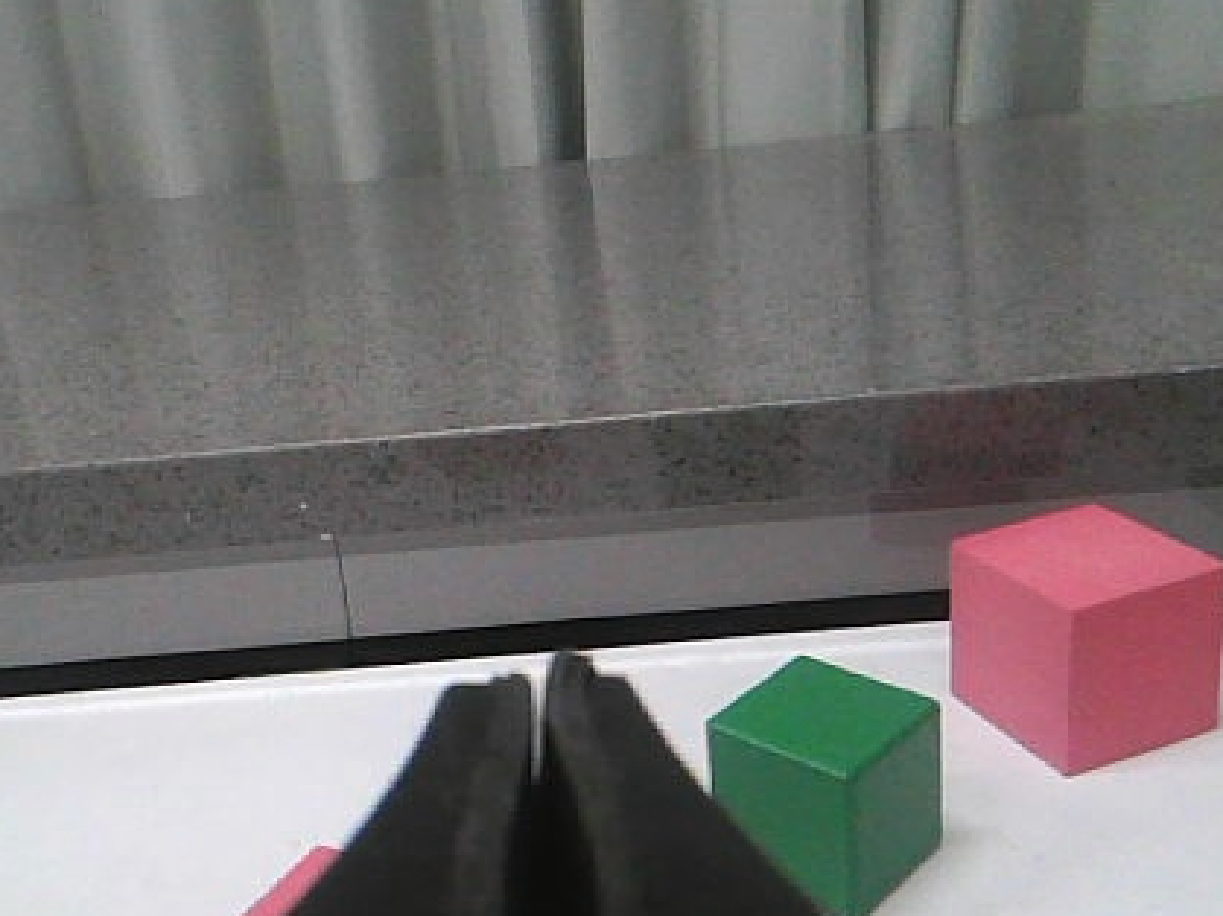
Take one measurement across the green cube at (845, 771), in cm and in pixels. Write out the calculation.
Physical size: about 6.7 cm
Edges: (759, 686), (927, 853)
Apparent size = sqrt((927 - 759)^2 + (853 - 686)^2) = 237 px
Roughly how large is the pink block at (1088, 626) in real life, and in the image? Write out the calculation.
Physical size: about 9.1 cm
Edges: (1088, 506), (1088, 768)
Apparent size = 768 - 506 = 262 px
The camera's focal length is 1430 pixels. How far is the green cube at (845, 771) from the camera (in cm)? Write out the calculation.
Distance from the camera = focal length * physical size / apparent size = 1430 * 6.7 / 237 = 40.4 cm
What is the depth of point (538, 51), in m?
1.098
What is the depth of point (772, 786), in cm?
40.4
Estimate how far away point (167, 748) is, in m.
0.529
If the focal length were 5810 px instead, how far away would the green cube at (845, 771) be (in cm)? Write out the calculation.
Distance from the camera = focal length * physical size / apparent size = 5810 * 6.7 / 237 = 164.2 cm
